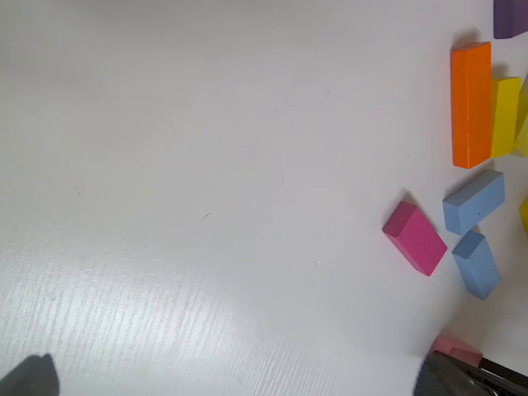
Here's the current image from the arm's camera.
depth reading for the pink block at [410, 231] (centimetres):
28.5
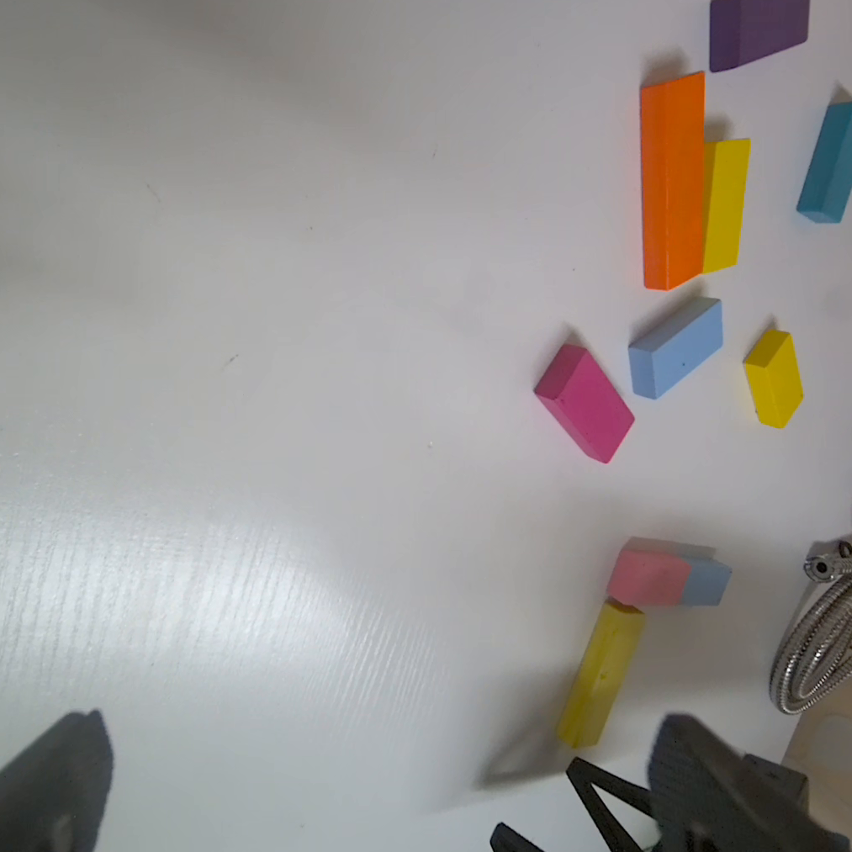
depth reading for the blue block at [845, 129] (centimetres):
33.1
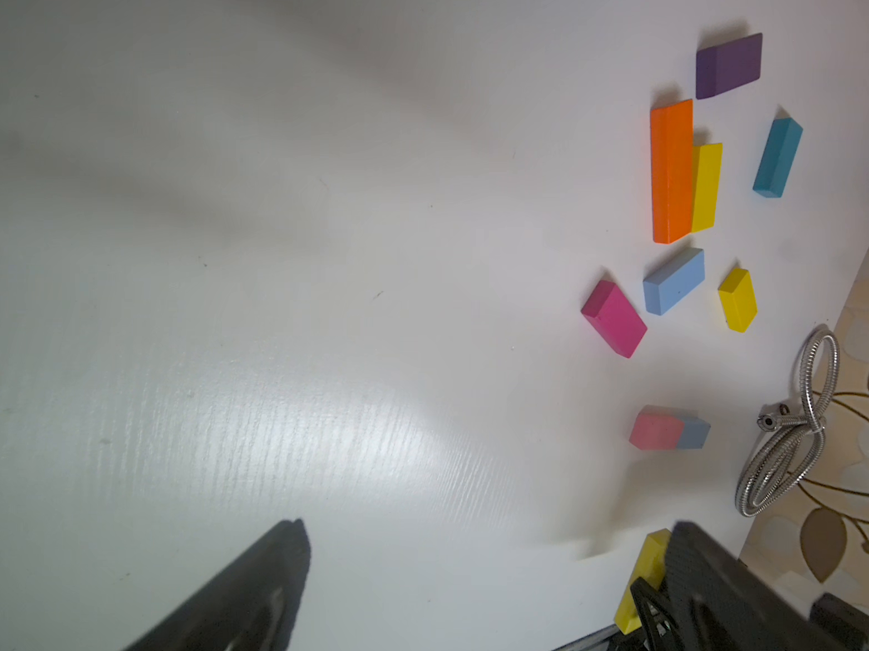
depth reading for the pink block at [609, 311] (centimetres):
27.1
